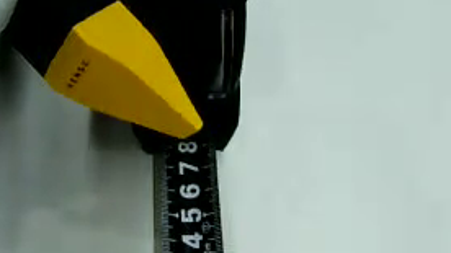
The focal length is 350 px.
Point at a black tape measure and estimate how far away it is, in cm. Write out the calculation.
Position in the image: (188, 234)
Endpoints: (158, 250), (222, 245)
Span in the image = √((222 − 158)² + (250 − 245)²) = 64 px
True span ≈ 2.3 cm
Distance = focal length × true span / span in the image = 350 × 2.3 / 64 = 12.6 cm
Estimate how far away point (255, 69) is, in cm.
17.6
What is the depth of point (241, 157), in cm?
15.6
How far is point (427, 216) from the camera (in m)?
0.142
